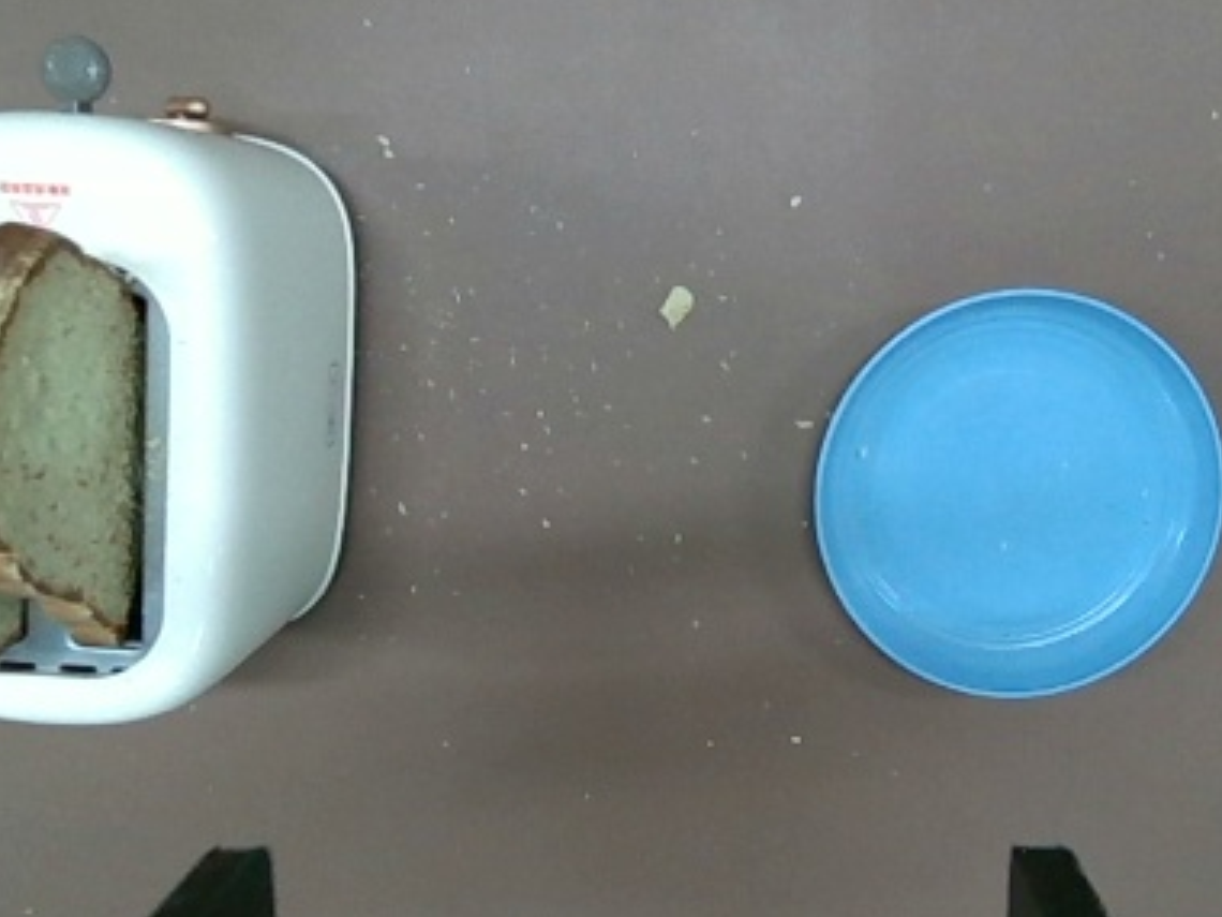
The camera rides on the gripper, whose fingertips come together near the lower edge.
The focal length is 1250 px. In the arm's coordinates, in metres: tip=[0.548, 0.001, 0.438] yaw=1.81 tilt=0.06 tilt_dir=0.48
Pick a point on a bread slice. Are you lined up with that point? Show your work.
Bread slice: at (24, 471)
Going straight down, the gripper lands at: (689, 393)
Error right in the picture ≈ -0.200 m
Error up in the picture ≈ 0.013 m, ignoring height (the point only appears below the landing spot because of the viewpoint)
Picture right, in the arm's axes = (cos(yaw), sin(yaw)) = (cos(1.81), sin(1.81)) = (-0.237, 0.972)
Picture up, in the arm's axes = (-sin(yaw), cos(yaw)) = (-0.972, -0.237)
Move = error right × picture right + error up × picture up = -0.200 × (-0.237, 0.972) + 0.013 × (-0.972, -0.237) = (0.035, -0.197) m
Target = tip + move = (0.548, 0.001) + (0.035, -0.197) = (0.583, -0.196) m
Distance to move = √(0.035² + (-0.197)²) = 0.200 m
Lined up (within 0.02 m)? 0.200 ≥ 0.02, so no
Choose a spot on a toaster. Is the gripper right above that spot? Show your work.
Toaster: at (223, 226)
Going straight down, the gripper lands at: (689, 393)
Error right in the picture ≈ -0.163 m
Error up in the picture ≈ 0.085 m
Picture right, in the arm's axes = (cos(yaw), sin(yaw)) = (cos(1.81), sin(1.81)) = (-0.237, 0.972)
Picture up, in the arm's axes = (-sin(yaw), cos(yaw)) = (-0.972, -0.237)
Move = error right × picture right + error up × picture up = -0.163 × (-0.237, 0.972) + 0.085 × (-0.972, -0.237) = (-0.044, -0.179) m
Target = tip + move = (0.548, 0.001) + (-0.044, -0.179) = (0.504, -0.178) m
Distance to move = √((-0.044)² + (-0.179)²) = 0.184 m
Lined up (within 0.02 m)? 0.184 ≥ 0.02, so no
